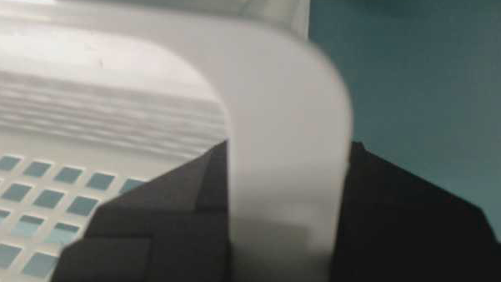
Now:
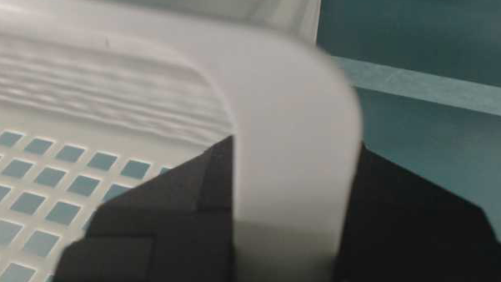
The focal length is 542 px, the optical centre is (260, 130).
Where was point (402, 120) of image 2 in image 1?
out of view
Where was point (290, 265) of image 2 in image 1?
moved
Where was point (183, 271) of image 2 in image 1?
on the gripper
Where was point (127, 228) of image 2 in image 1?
on the gripper
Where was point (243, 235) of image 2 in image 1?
moved
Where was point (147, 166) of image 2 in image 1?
out of view
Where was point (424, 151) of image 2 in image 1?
out of view
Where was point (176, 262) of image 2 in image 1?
on the gripper
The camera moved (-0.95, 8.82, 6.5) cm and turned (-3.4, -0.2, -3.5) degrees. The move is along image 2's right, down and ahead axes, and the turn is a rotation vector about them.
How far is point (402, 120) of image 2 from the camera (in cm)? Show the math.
In image 1: out of view, so can't triangulate
Estimated depth: about 21.4 cm
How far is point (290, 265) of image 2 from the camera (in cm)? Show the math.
In image 1: it moved, so can't triangulate
Estimated depth: about 9.3 cm
